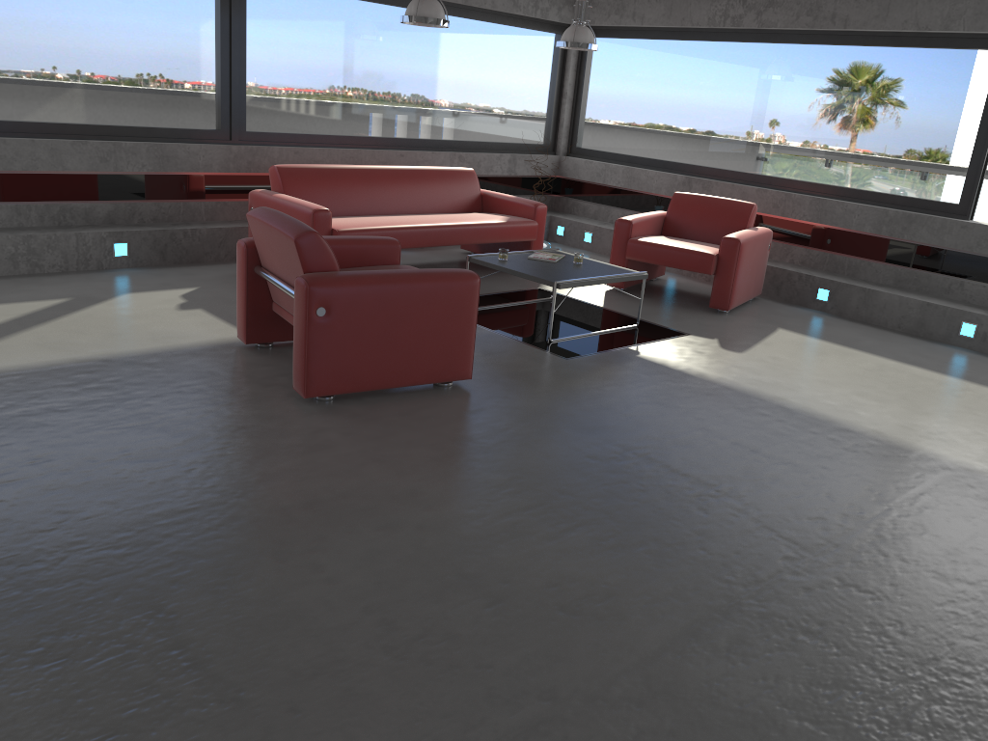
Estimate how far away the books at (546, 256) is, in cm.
681.0
